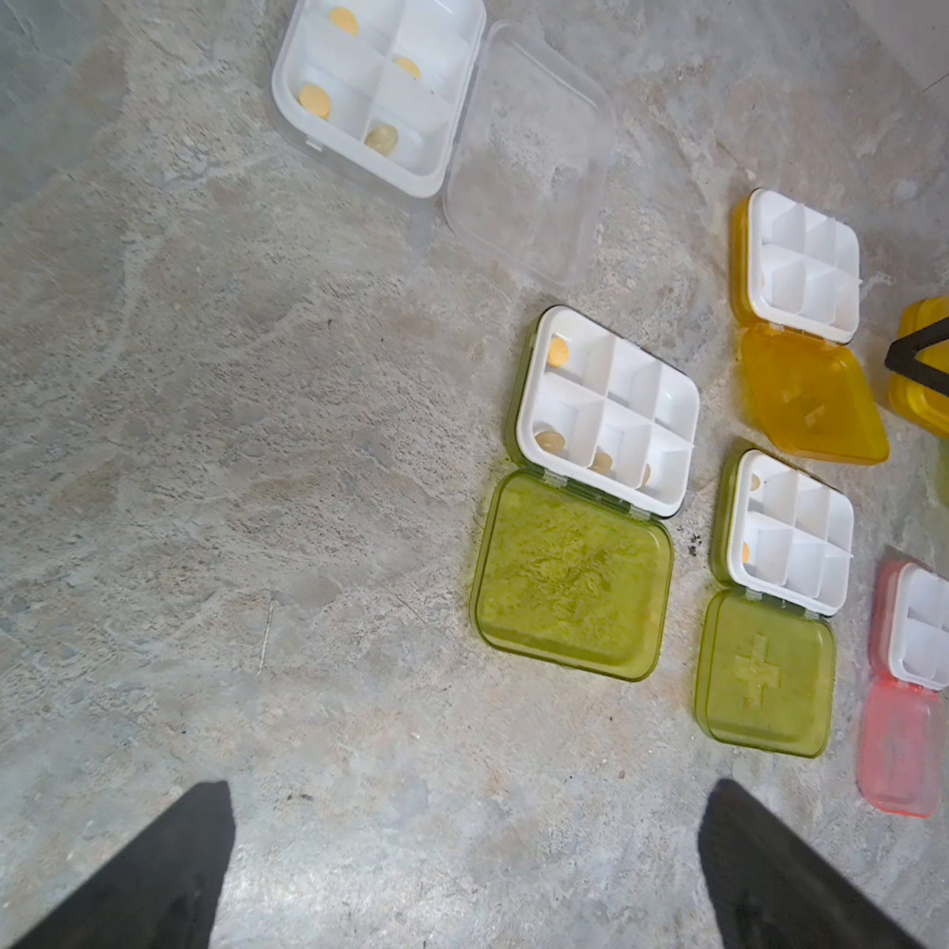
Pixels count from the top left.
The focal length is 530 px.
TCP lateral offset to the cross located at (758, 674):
15.0 centimetres right
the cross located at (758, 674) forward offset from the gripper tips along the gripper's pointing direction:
14.0 centimetres
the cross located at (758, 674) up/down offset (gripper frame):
10.8 centimetres down
